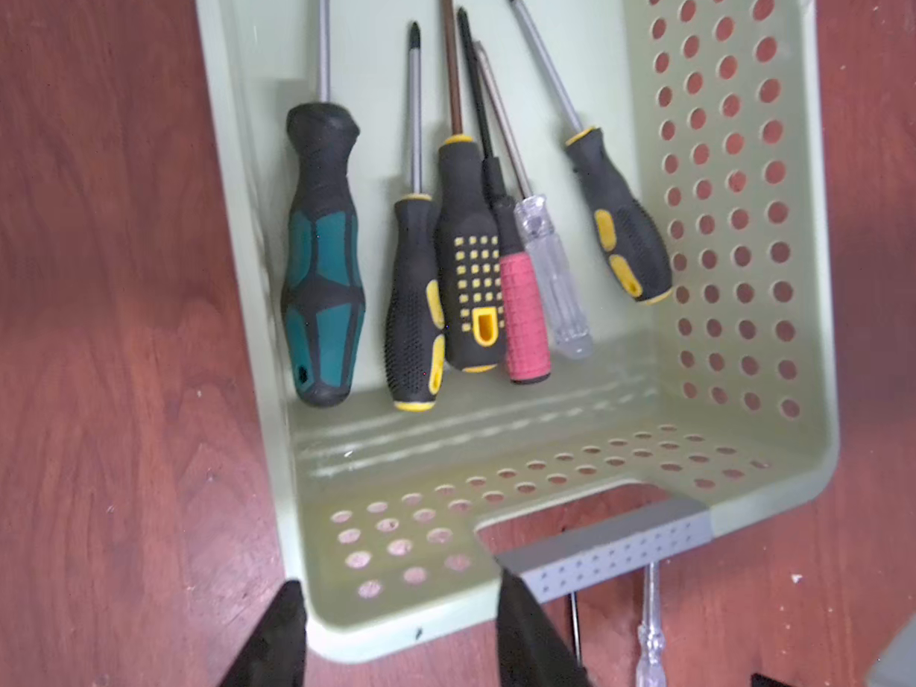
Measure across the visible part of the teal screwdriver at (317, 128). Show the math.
Real size ≈ 2.9 cm
Edges: (286, 128), (358, 128)
Size in the image = 358 − 286 = 72 px
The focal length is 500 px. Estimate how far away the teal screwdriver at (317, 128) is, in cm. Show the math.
Distance = focal length × real size / size in the image = 500 × 2.9 / 72 = 20.1 cm
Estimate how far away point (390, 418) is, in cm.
22.5
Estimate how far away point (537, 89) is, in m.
0.245
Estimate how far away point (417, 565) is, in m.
0.166
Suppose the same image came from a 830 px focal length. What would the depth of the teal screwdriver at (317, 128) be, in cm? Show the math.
Distance = focal length × real size / size in the image = 830 × 2.9 / 72 = 33.4 cm
